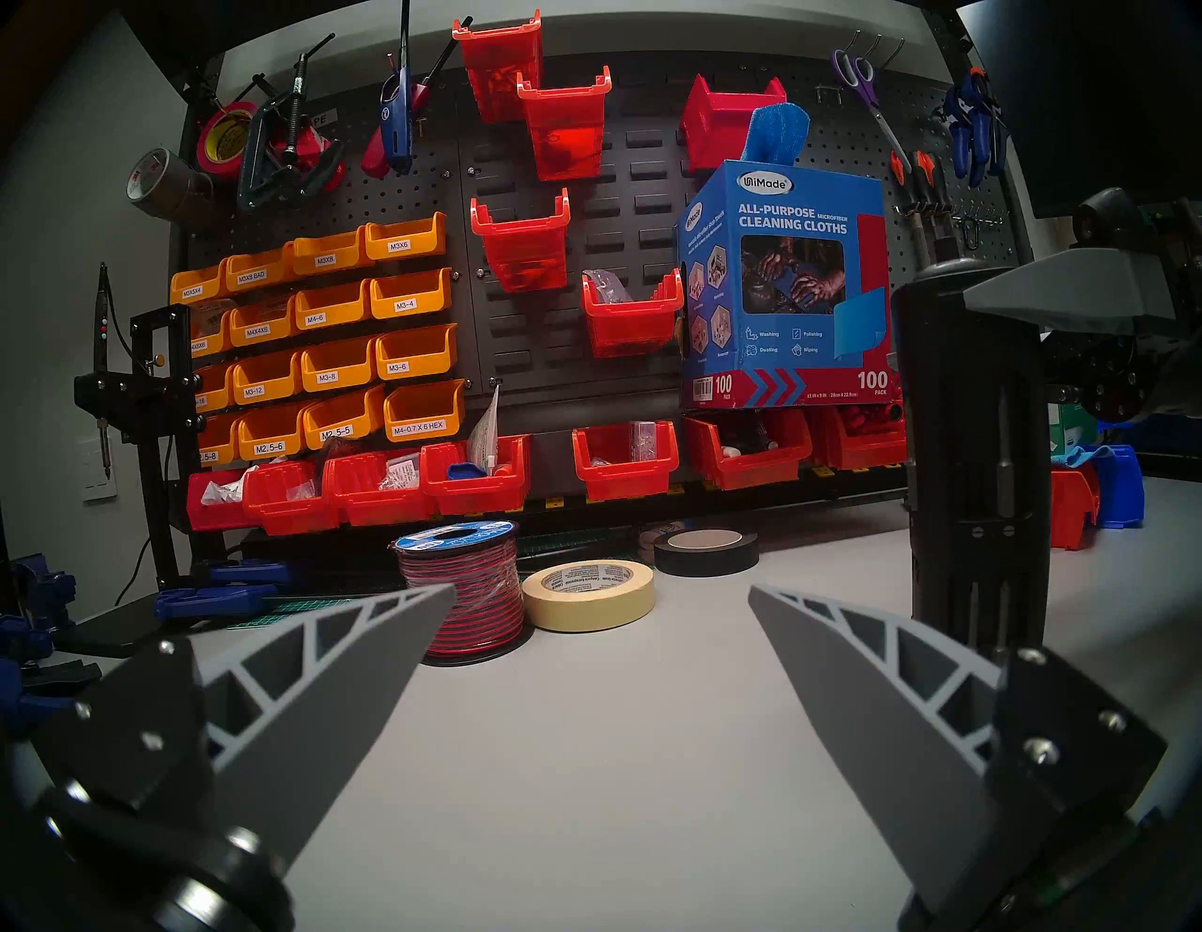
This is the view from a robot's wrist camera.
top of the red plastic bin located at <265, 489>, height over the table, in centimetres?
~15.1 centimeters.
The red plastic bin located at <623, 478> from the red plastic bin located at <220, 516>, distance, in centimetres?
~45.6 centimeters.
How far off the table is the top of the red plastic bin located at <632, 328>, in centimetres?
~30.2 centimeters.
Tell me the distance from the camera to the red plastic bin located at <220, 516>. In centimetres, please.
~46.1 centimeters.
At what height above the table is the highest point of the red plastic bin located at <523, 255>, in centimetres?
~39.8 centimeters.
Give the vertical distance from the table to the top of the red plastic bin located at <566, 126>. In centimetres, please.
~52.1 centimeters.
